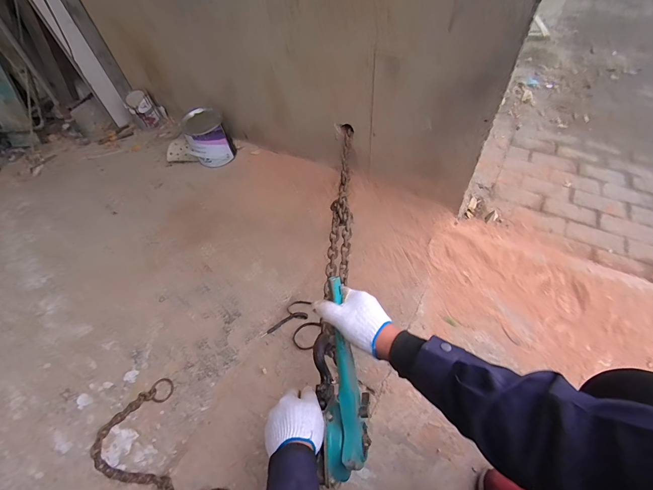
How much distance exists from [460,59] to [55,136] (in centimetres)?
159.2

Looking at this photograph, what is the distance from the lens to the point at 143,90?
4.352ft

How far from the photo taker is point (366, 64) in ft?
2.58

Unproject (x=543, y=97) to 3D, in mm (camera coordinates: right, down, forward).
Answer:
(1218, -830, 1778)

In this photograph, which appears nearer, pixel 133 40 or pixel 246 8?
pixel 246 8

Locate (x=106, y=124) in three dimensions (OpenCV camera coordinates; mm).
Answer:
(-970, -532, 1396)

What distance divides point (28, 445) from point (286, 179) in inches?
37.05

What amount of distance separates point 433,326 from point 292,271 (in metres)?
0.41

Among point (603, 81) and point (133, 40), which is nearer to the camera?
point (133, 40)

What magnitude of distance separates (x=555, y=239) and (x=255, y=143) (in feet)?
3.88

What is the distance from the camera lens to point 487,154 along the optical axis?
58.94 inches

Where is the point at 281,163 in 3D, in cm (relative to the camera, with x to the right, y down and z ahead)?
(-16.6, -30.0, 116.7)

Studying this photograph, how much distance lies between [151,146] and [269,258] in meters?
0.79

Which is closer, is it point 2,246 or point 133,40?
point 2,246

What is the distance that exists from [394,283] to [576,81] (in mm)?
1886

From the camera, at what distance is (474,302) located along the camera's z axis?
0.86 metres

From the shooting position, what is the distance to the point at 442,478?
654 millimetres

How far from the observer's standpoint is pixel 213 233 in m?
1.01

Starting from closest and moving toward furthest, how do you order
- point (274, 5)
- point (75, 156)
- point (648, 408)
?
point (648, 408), point (274, 5), point (75, 156)

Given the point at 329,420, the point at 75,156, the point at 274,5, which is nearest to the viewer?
the point at 329,420

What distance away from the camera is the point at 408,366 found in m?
0.46

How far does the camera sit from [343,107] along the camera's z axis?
909mm

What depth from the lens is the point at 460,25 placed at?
62.9 centimetres
